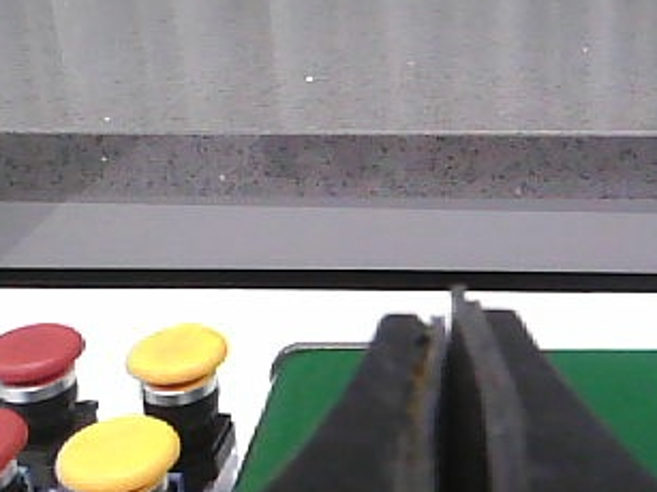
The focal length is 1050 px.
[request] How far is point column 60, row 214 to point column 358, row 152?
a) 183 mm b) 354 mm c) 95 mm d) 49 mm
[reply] a) 183 mm
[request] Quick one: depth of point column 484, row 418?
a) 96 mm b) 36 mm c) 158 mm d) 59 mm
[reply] a) 96 mm
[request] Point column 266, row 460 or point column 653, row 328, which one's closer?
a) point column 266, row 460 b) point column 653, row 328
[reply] a) point column 266, row 460
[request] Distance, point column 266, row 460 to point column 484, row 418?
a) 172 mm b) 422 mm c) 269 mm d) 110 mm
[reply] c) 269 mm
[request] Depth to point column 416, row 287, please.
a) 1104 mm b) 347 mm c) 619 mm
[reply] c) 619 mm
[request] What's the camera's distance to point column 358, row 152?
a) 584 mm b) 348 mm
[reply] a) 584 mm
